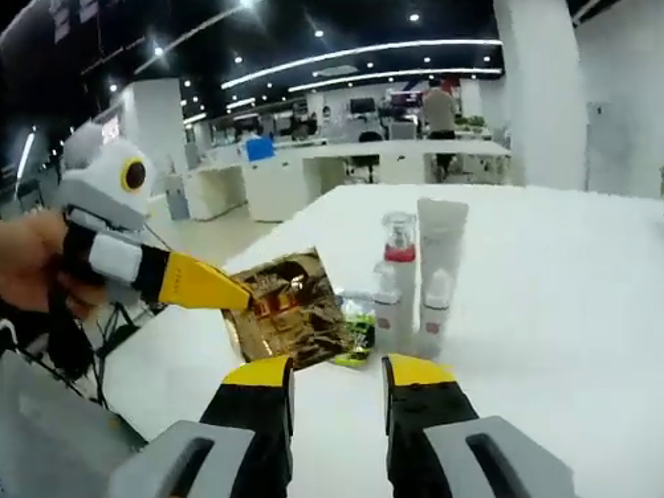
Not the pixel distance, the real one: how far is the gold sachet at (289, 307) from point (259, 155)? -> About 318.0cm apart.
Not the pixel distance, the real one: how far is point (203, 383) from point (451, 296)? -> About 32.3cm apart.
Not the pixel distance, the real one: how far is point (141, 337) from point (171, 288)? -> About 38.5cm apart.
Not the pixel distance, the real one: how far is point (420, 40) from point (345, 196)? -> About 472.3cm apart.
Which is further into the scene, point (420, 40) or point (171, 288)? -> Farther: point (420, 40)
